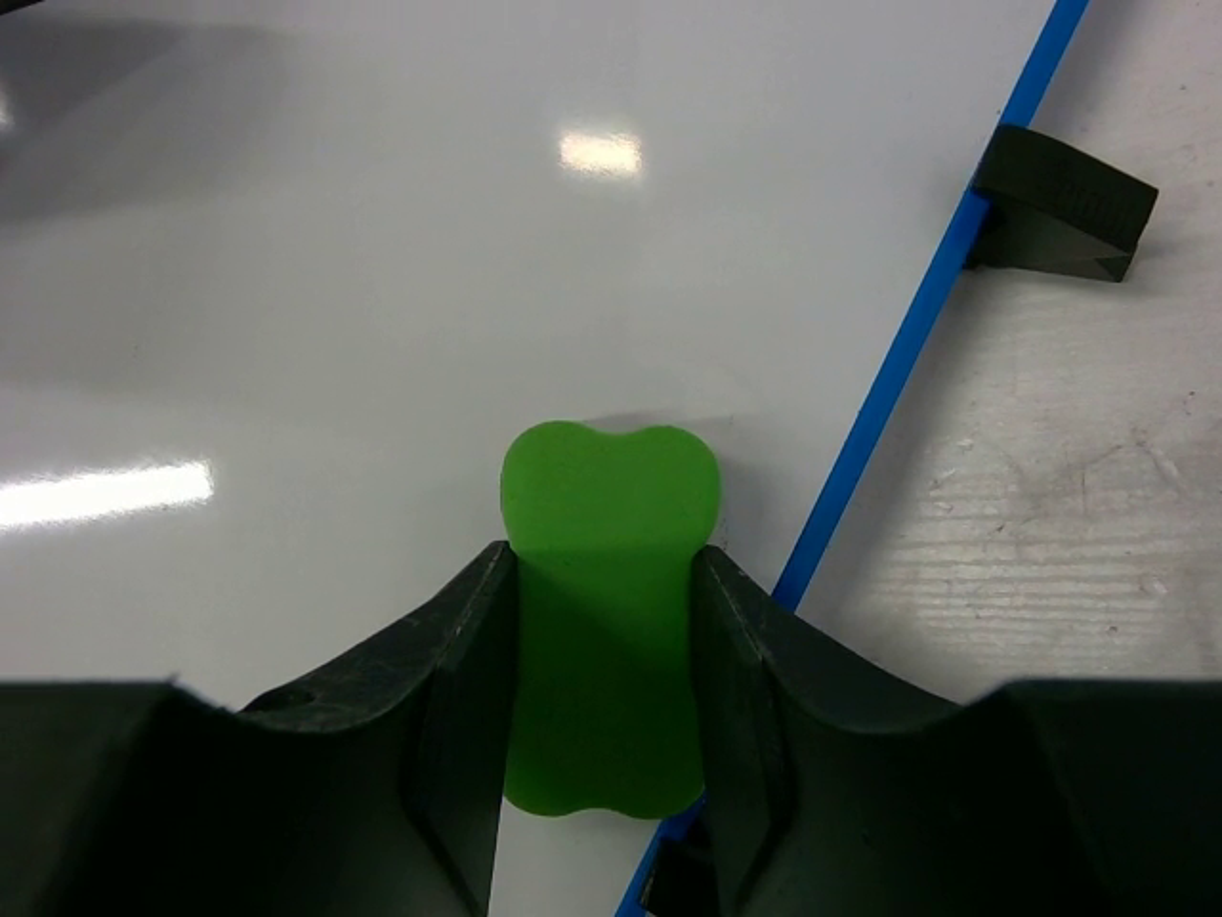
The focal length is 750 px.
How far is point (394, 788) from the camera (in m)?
0.063
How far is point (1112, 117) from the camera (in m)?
0.155
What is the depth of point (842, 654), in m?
0.090
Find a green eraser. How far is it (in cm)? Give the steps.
Location: (608, 514)
Opposite edges: (603, 806), (611, 434)
Apparent span = sqrt((611 - 603)^2 + (806 - 434)^2) = 372 px
Real span ≈ 6.8 cm
Depth = focal length * real span / apparent span = 750 * 6.8 / 372 = 13.7 cm
